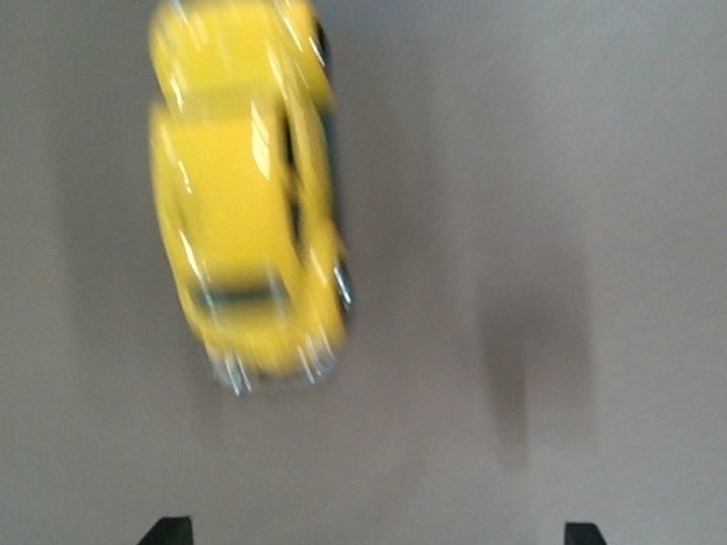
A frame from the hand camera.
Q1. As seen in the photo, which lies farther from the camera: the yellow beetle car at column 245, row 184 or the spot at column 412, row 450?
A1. Comparing the spot at column 412, row 450 and the yellow beetle car at column 245, row 184, the more distant object is the spot at column 412, row 450.

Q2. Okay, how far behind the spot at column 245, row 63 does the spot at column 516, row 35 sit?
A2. In this image, the spot at column 516, row 35 is behind the spot at column 245, row 63 by roughly 2.7 centimeters.

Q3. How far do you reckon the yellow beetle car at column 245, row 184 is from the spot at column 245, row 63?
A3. The yellow beetle car at column 245, row 184 and the spot at column 245, row 63 are 3.1 centimeters apart.

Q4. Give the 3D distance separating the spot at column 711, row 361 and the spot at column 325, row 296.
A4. The distance from the spot at column 711, row 361 to the spot at column 325, row 296 is 11.3 centimeters.

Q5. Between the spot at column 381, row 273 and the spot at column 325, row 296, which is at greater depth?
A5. As for the spot at column 381, row 273 and the spot at column 325, row 296, the farther away is the spot at column 381, row 273.

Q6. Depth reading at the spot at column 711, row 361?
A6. The distance between the camera and the spot at column 711, row 361 comes out to 17.5 centimeters.

